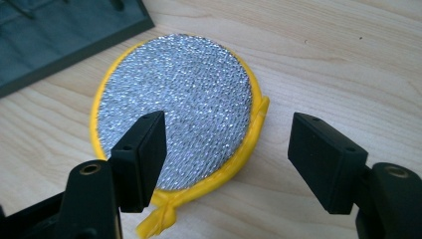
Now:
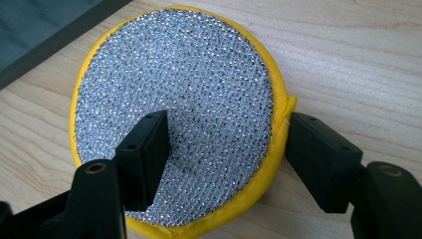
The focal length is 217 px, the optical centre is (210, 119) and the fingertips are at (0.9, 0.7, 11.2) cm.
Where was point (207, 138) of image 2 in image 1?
[203, 119]
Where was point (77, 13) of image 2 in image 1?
[107, 33]
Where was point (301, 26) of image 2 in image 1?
[270, 55]
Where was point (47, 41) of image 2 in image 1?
[78, 50]
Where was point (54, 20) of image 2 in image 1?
[87, 36]
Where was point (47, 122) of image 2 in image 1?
[62, 115]
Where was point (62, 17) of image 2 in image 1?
[94, 34]
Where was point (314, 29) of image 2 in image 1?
[279, 58]
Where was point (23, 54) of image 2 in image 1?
[56, 58]
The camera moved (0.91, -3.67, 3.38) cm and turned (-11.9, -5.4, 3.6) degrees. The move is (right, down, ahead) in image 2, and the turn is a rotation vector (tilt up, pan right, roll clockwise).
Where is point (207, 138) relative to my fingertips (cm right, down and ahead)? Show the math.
Match in image 1: (203, 119)
Lens distortion: small
Corrected for the turn = (203, 119) rotated by (11.9, 5.4, -3.6) degrees = (222, 73)
Disparity in y = 73 - 138 = -65 px
Pixels from centre = 73 - 119 = -46 px
Depth = (focal length × move down - pixels from centre × move ahead) / disparity = (217 × (-3.67) - (-46) × 3.38) / (-65) = (-796.39 - (-155.48)) / (-65) = -640.91 / (-65) = 9.9 cm
Right of the camera = (x - centre x) × depth / focal length = (207 - 210) × 9.9 / 217 = -0.1 cm
Down from the camera = (y - centre y) × depth / focal length = (138 - 119) × 9.9 / 217 = 0.9 cm
From the fingertips = (right, down, depth) - fingertips = (-0.1, 0.9, 9.9) - (0.9, 0.7, 11.2) = (-1.0, 0.2, -1.3) cm
Would the fingertips close on that exact spot? yes
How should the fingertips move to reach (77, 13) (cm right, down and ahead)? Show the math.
Match in image 1: (107, 33)
Lens distortion: small
Corrected for the turn = (107, 33) rotated by (11.9, 5.4, -3.6) degrees = (115, -13)
Disparity in x = 115 - 77 = 38 px
Pixels from centre = 115 - 210 = -95 px
Depth = (focal length × move right - pixels from centre × move ahead) / disparity = (217 × 0.91 - (-95) × 3.38) / 38 = (197.47 - (-321.1)) / 38 = 518.57 / 38 = 13.6 cm
Right of the camera ≈ -8.5 cm
Down from the camera ≈ -6.7 cm
From the fingertips = (right, down, depth) - fingertips = (-8.5, -6.7, 13.6) - (0.9, 0.7, 11.2) = (-9.4, -7.4, 2.4) cm
Would the fingertips close on that exact spot? no
